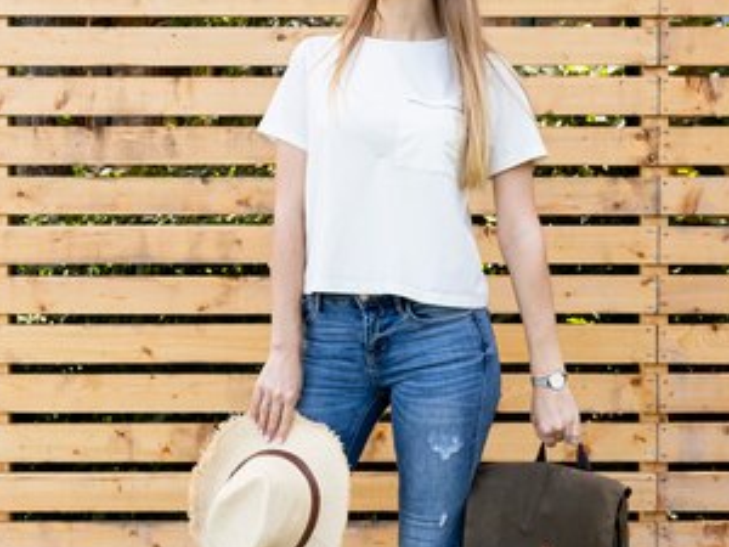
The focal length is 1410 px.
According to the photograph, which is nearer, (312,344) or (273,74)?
(312,344)

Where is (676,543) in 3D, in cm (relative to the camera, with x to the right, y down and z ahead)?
(96, 83, 434)

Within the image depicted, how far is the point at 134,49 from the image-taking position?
4.23 meters

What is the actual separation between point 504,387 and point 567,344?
235 mm

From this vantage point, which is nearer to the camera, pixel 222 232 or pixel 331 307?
pixel 331 307

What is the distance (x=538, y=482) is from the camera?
3181mm

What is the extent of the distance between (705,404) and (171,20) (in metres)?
2.02

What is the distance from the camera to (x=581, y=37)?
427cm

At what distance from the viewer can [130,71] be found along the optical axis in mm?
4392

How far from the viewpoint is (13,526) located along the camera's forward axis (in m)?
4.25

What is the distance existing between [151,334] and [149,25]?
0.95 meters

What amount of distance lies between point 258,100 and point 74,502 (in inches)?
52.3

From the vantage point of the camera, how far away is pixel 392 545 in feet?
14.1

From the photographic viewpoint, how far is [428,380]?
3.10m

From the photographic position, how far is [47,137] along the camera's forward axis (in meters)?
4.22

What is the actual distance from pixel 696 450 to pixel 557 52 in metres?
1.29

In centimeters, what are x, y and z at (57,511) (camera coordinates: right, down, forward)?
(-94, 73, 430)

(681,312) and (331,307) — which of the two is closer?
(331,307)

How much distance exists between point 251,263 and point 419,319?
1.29 m

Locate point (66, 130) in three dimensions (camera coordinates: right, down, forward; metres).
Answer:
(-0.89, -0.43, 4.22)

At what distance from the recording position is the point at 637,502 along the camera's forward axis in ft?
14.1
